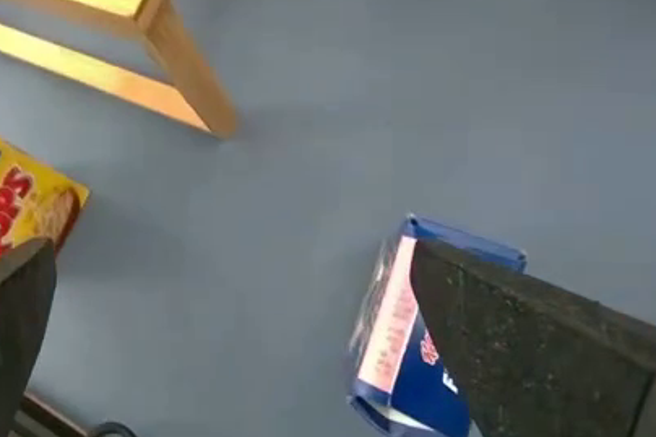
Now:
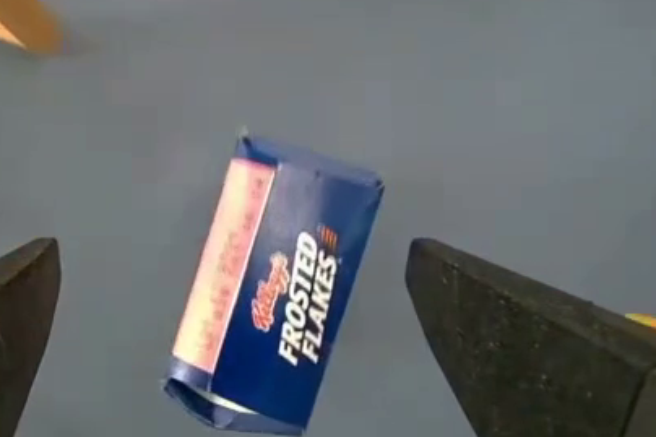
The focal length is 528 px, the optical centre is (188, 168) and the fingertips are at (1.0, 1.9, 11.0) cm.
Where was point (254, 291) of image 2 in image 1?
[422, 334]
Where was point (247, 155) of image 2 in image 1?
[414, 232]
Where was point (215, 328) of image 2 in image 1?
[391, 359]
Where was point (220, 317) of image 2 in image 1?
[395, 351]
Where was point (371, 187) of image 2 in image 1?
[515, 260]
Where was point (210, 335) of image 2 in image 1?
[387, 364]
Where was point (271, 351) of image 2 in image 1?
[437, 380]
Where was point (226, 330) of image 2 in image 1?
[401, 361]
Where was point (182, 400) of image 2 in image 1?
[365, 413]
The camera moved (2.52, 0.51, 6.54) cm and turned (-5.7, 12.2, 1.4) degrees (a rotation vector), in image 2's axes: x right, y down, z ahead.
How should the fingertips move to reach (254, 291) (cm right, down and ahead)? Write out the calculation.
In image 1: (422, 334)
Lens distortion: small
With the camera's turn undone = (422, 334) rotated by (5.7, -12.2, -1.4) degrees = (296, 265)
Shift in x = 296 - 254 = 42 px
Pixels from centre = 296 - 188 = 108 px
Depth = (focal length × move right - pixels from centre × move ahead) / shift = (528 × 2.52 - 108 × 6.54) / 42 = (1330.56 - 706.32) / 42 = 624.24 / 42 = 14.9 cm
Right of the camera = (x - centre x) × depth / focal length = (254 - 188) × 14.9 / 528 = 1.9 cm
Down from the camera = (y - centre y) × depth / focal length = (291 - 168) × 14.9 / 528 = 3.5 cm
Offset = (right, down, depth) - fingertips = (1.9, 3.5, 14.9) - (1.0, 1.9, 11.0) = (0.9, 1.6, 3.9) cm
Between the fingers? no
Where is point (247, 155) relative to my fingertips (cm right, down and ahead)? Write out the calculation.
In image 1: (414, 232)
Lens distortion: small
With the camera's turn undone = (414, 232) rotated by (5.7, -12.2, -1.4) degrees = (290, 173)
Shift in x = 290 - 247 = 43 px
Pixels from centre = 290 - 188 = 102 px
Depth = (focal length × move right - pixels from centre × move ahead) / shift = (528 × 2.52 - 102 × 6.54) / 43 = (1330.56 - 667.08) / 43 = 663.48 / 43 = 15.4 cm
Right of the camera = (x - centre x) × depth / focal length = (247 - 188) × 15.4 / 528 = 1.7 cm
Down from the camera = (y - centre y) × depth / focal length = (155 - 168) × 15.4 / 528 = -0.4 cm
Offset = (right, down, depth) - fingertips = (1.7, -0.4, 15.4) - (1.0, 1.9, 11.0) = (0.7, -2.3, 4.4) cm
Between the fingers? no
